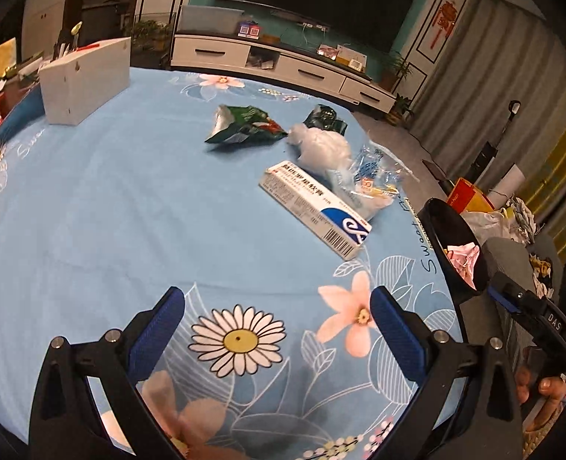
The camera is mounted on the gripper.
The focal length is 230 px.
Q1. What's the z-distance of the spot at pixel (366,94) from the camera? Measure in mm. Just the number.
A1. 1736

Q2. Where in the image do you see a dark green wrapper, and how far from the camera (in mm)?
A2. (325,118), 344 millimetres

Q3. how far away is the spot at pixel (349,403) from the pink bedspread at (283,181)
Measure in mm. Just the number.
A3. Not in view.

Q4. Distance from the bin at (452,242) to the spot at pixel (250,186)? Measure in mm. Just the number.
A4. 481

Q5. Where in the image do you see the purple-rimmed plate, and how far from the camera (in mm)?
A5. Can't see any purple-rimmed plate.

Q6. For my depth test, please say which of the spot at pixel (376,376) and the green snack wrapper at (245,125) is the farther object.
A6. green snack wrapper at (245,125)

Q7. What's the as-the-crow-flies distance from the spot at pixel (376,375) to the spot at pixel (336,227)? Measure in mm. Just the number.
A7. 156

